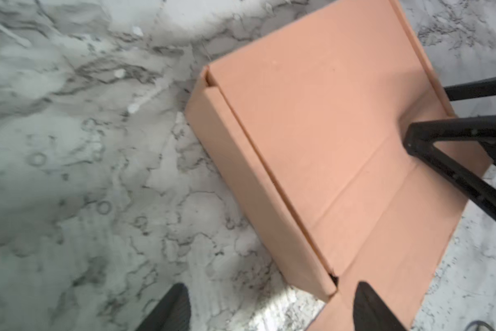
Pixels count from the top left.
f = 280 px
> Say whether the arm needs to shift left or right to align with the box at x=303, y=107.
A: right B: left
A
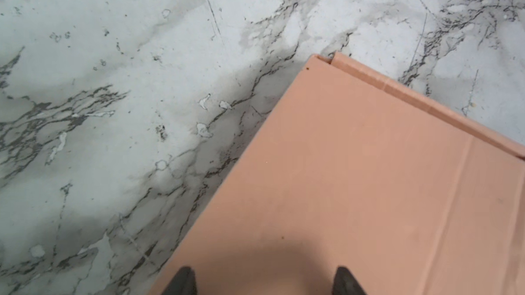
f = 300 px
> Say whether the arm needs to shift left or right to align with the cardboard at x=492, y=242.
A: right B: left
A
